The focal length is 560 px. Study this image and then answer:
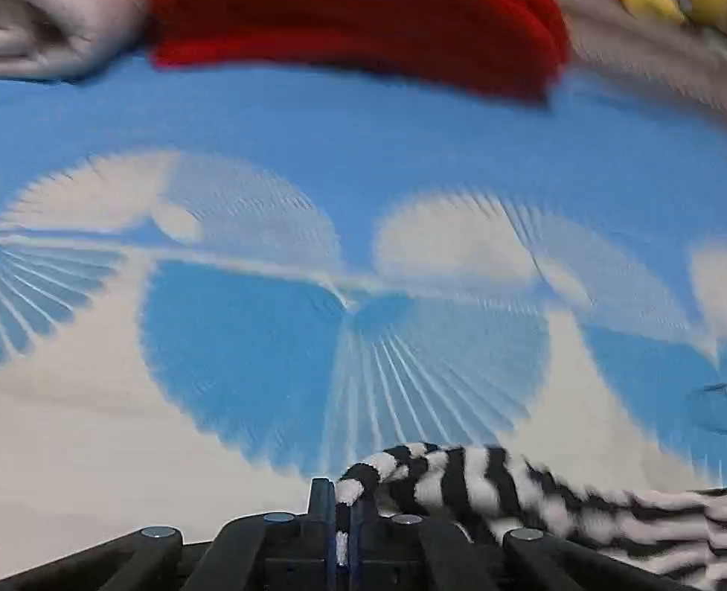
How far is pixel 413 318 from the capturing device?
0.360 meters

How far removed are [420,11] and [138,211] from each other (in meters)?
0.439

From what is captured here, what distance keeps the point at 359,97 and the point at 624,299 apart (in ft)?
1.276

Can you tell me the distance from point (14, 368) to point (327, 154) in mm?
340

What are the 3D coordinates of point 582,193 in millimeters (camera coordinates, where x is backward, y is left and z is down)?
(-556, -234, -114)

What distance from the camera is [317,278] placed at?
0.374m

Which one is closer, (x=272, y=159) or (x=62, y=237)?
(x=62, y=237)

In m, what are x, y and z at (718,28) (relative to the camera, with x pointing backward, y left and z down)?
(-1.090, -0.912, -0.716)

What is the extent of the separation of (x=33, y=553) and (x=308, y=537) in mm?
183

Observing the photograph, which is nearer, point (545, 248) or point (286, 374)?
point (286, 374)

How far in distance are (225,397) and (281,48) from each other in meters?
0.529

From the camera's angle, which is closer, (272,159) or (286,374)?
(286,374)

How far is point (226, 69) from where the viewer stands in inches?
25.74

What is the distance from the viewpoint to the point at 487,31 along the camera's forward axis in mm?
642

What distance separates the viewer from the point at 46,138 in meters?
0.478

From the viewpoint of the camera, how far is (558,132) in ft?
2.235

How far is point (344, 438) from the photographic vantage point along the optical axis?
28.0cm

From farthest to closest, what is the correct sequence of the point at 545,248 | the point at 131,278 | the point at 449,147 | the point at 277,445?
the point at 449,147
the point at 545,248
the point at 131,278
the point at 277,445

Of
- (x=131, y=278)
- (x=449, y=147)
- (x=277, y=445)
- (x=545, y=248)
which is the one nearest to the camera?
(x=277, y=445)

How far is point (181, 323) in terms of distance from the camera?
32.2 centimetres

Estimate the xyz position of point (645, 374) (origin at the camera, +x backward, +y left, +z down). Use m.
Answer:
(-0.359, -0.204, 0.052)

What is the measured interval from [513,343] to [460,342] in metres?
0.039

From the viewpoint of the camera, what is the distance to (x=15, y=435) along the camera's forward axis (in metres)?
0.241
